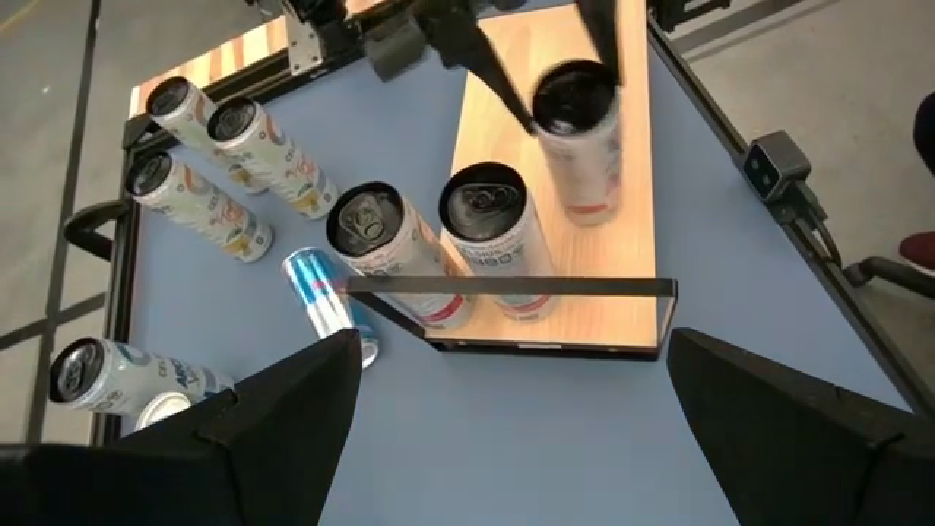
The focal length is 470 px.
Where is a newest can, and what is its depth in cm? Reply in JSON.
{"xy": [244, 132], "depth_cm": 43.7}
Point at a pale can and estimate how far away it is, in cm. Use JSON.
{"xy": [180, 107], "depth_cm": 47.9}
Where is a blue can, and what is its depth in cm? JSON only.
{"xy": [316, 278], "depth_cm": 47.3}
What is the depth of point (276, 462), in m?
0.07
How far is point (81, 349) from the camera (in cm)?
37.6
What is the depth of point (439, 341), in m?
0.43
